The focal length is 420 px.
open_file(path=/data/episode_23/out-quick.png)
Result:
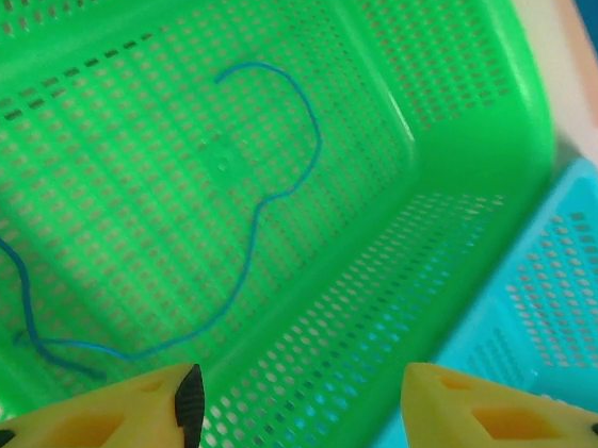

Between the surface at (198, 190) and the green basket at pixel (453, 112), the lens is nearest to the surface at (198, 190).
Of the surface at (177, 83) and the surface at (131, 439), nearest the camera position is the surface at (131, 439).
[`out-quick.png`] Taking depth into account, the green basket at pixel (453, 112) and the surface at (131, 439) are thirty-one centimetres apart.
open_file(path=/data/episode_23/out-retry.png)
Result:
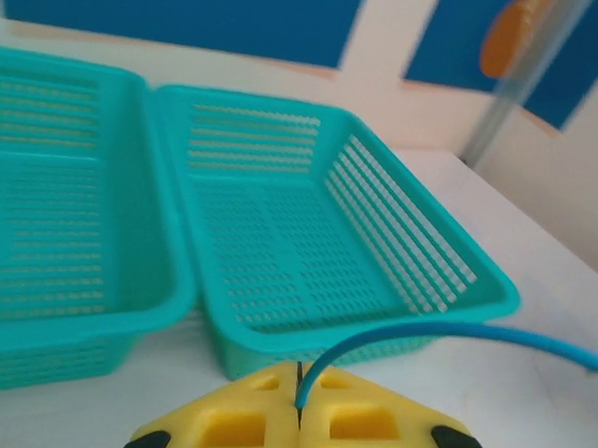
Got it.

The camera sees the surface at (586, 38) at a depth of seventy-one centimetres.
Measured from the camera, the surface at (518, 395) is forty centimetres away.
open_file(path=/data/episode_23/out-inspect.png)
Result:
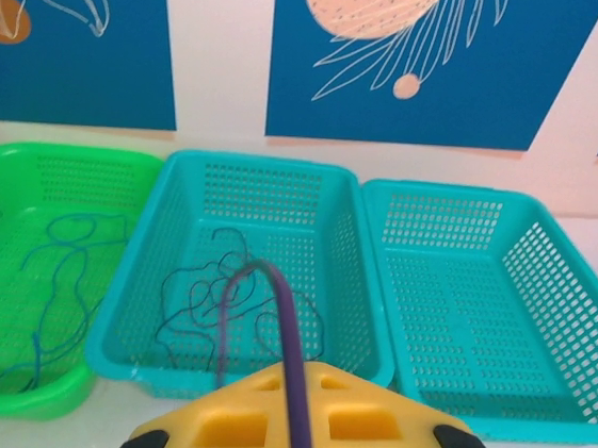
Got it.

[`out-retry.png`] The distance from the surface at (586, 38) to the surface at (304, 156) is fifty-five centimetres.
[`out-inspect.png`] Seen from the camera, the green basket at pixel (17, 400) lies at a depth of thirty-one centimetres.
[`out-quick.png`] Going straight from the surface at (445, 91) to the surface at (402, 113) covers four centimetres.
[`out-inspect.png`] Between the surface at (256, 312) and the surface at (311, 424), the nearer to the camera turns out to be the surface at (311, 424).
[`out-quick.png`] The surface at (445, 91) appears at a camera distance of thirty-one centimetres.
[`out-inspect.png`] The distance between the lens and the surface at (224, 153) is fifty-nine centimetres.
